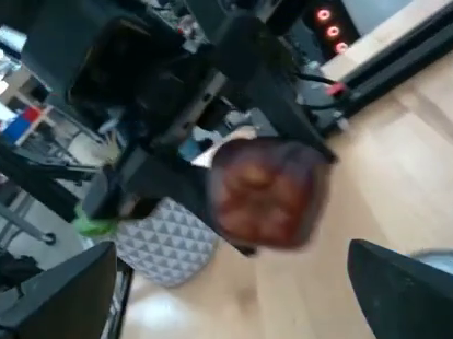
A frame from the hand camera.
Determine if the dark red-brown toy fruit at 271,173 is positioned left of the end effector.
No

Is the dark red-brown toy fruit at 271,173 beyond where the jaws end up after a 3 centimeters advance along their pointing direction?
Yes

